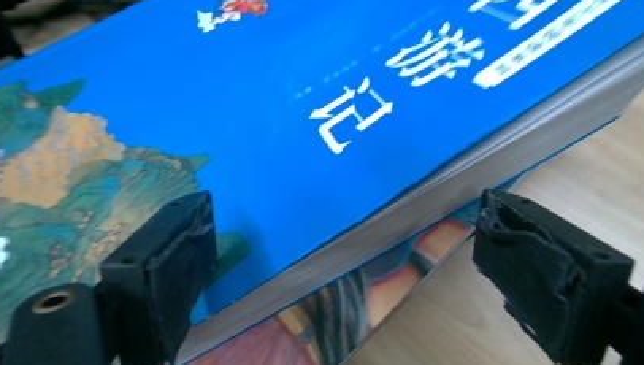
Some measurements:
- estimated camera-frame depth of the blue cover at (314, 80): 13.6 centimeters.
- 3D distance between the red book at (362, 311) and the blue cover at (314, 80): 8.8 centimeters.
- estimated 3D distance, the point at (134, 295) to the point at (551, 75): 13.2 centimeters.
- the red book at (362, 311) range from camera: 11.7 centimeters.
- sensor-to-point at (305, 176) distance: 11.5 centimeters.
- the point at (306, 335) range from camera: 11.6 centimeters.
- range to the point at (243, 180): 11.9 centimeters.
